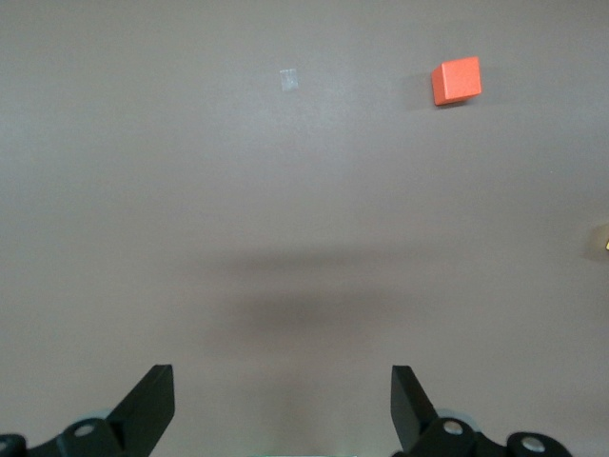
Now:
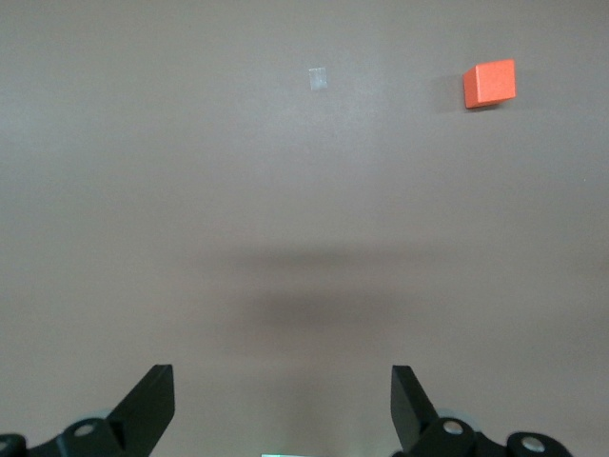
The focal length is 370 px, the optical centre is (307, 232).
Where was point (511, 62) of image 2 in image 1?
[476, 59]
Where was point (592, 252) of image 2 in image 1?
[561, 242]
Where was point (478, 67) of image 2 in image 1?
[444, 65]
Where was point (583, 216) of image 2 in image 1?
[551, 207]
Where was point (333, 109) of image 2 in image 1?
[305, 109]
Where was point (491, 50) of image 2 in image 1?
[457, 49]
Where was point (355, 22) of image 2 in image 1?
[323, 23]
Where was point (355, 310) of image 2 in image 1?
[335, 308]
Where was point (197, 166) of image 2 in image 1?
[171, 170]
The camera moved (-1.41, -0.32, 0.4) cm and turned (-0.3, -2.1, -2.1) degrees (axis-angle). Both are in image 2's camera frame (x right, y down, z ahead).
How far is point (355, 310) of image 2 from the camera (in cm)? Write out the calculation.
In image 1: (335, 308)
Lens distortion: small
Corrected for the turn = (335, 308) rotated by (0.3, 2.1, 2.1) degrees = (346, 307)
Parallax in x = 346 - 355 = -9 px, too small to triangulate
Estimated depth: about 59.5 cm
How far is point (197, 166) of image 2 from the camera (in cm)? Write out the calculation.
In image 1: (171, 170)
Lens distortion: small
Corrected for the turn = (171, 170) rotated by (0.3, 2.1, 2.1) degrees = (188, 164)
Parallax in x = 188 - 197 = -9 px, too small to triangulate
Estimated depth: about 57.1 cm
